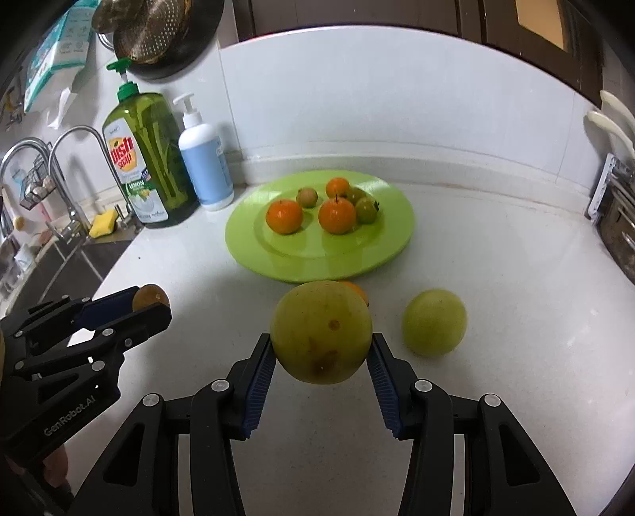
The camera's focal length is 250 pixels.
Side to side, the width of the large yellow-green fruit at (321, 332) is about 1.8 in.
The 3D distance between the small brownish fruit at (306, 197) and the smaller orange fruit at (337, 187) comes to 1.6 in.
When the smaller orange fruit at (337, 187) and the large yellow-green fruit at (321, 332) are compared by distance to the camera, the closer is the large yellow-green fruit.
